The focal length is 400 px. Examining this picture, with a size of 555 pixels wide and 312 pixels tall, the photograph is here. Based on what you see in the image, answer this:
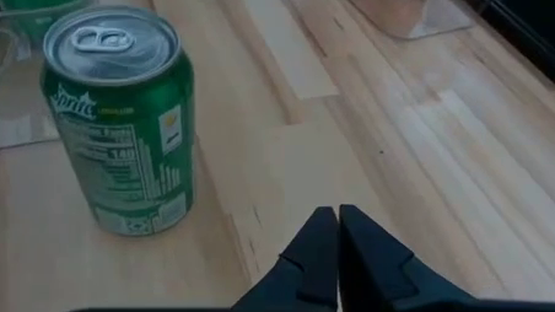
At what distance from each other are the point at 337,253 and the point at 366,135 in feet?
0.864

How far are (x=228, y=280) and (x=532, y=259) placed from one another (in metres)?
0.212

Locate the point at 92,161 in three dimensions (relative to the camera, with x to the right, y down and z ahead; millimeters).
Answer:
(-85, 2, 184)

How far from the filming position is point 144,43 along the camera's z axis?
174 mm

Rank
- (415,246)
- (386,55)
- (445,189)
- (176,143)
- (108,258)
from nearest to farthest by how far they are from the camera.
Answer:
(176,143) < (108,258) < (415,246) < (445,189) < (386,55)

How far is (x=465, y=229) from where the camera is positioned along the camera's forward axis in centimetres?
28.5

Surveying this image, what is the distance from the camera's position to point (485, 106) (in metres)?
0.379

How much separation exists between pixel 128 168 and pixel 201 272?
83mm

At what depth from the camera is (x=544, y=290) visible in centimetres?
26.2

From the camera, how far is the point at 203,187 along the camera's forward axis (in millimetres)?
275

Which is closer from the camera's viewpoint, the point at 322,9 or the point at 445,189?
the point at 445,189

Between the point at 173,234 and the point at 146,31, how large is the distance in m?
0.127

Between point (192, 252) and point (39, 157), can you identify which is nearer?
point (192, 252)

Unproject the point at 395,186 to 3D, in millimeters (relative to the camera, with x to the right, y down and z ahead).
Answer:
(90, 23, 300)

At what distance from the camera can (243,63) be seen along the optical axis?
0.365 meters

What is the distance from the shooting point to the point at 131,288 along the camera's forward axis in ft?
0.743

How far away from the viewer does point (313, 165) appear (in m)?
0.301

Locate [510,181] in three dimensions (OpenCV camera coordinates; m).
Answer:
(0.191, 0.021, 0.321)

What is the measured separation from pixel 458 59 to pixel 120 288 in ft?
1.274

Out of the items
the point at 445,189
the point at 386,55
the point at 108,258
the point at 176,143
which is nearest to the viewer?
the point at 176,143

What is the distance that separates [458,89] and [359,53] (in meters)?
0.104

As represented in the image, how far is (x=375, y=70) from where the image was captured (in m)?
0.388

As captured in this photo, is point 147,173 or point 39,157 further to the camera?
point 39,157
